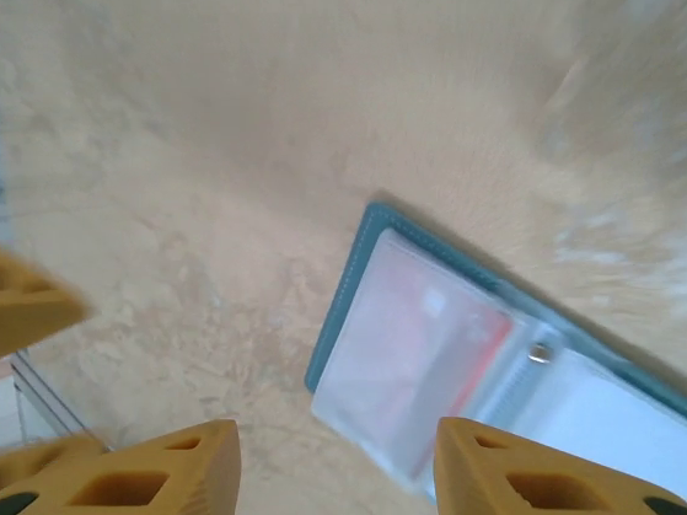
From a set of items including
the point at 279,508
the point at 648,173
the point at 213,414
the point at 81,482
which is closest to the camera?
the point at 81,482

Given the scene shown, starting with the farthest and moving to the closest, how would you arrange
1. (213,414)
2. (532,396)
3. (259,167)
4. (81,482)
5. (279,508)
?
(213,414) > (279,508) > (259,167) > (532,396) > (81,482)

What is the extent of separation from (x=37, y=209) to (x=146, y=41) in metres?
0.242

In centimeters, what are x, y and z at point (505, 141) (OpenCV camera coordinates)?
(5.2, -3.7, 15.6)

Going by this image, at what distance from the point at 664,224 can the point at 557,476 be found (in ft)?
0.309

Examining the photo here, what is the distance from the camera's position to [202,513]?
0.234 ft

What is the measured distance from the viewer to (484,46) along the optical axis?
0.154 metres

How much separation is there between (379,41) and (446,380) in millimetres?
128

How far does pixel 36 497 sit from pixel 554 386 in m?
0.145

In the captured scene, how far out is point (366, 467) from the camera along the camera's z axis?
229 mm

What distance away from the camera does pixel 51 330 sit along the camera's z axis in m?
0.168

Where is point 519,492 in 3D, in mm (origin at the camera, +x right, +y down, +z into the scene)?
(26, 35, 71)

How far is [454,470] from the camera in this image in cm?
8.2

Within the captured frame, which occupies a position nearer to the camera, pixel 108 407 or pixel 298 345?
pixel 298 345

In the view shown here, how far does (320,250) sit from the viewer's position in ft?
0.714

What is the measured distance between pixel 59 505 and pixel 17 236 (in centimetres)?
51.1

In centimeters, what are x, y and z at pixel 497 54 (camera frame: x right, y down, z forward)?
(4.8, -6.3, 15.2)

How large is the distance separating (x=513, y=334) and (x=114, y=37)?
0.915ft

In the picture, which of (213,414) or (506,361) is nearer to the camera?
(506,361)

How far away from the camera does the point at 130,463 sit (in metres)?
0.072

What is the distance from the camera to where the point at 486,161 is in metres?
0.162

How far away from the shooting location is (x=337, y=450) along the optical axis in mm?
240

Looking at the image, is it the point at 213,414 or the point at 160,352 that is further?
the point at 160,352
